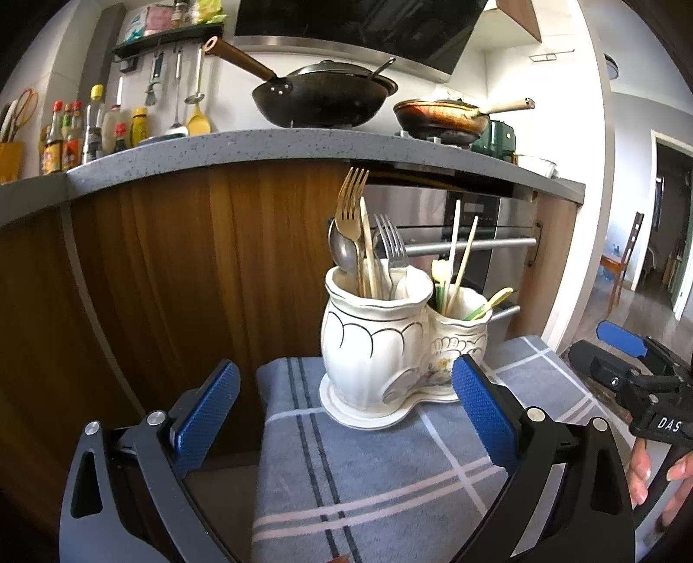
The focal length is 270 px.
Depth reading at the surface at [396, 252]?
0.229 m
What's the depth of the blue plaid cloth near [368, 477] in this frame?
0.196 m
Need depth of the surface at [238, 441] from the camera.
0.543 m
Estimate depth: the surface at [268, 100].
0.488 m
